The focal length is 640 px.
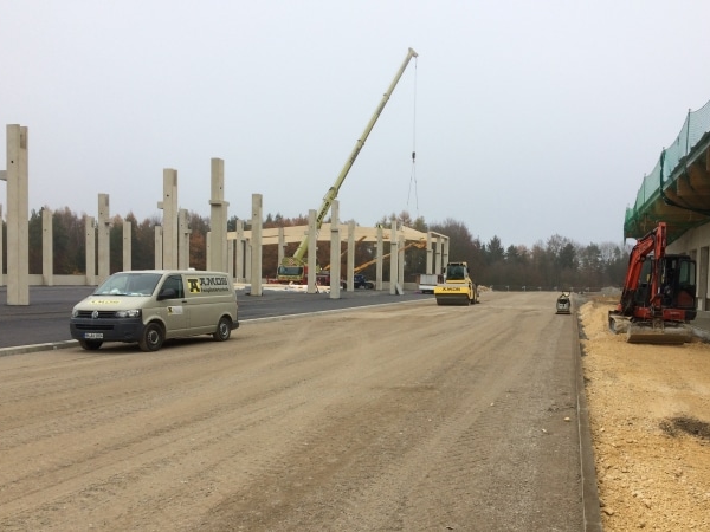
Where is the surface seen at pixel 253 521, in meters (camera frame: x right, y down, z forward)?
(-0.71, 1.80, 4.50)

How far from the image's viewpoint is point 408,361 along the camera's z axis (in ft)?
43.4

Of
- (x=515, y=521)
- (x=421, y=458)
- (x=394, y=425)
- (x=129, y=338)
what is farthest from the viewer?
(x=129, y=338)

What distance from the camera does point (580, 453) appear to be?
624cm

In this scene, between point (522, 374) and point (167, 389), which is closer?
point (167, 389)

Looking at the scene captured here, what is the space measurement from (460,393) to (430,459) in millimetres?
3632

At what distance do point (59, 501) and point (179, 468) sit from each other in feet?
3.51

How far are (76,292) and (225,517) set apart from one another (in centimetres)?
4154

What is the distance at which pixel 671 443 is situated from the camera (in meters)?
6.62

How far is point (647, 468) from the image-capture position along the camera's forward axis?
5728 mm

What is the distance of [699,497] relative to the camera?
4979mm

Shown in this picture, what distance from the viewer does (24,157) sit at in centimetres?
2573

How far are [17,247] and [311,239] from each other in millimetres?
22613

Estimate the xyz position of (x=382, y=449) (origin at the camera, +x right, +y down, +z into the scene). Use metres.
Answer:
(0.28, 1.86, 6.42)

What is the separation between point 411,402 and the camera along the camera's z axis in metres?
8.87

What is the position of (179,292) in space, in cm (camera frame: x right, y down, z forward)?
(-425, 65, 1554)

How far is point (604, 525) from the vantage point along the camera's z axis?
4.44 meters

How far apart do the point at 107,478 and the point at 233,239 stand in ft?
230

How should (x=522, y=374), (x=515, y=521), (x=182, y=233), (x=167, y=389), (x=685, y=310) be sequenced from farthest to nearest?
(x=182, y=233), (x=685, y=310), (x=522, y=374), (x=167, y=389), (x=515, y=521)

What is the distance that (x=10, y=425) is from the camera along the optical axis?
735 cm

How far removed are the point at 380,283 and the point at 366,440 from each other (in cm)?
5958

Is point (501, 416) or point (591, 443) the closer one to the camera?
point (591, 443)

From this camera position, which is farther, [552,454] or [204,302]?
[204,302]
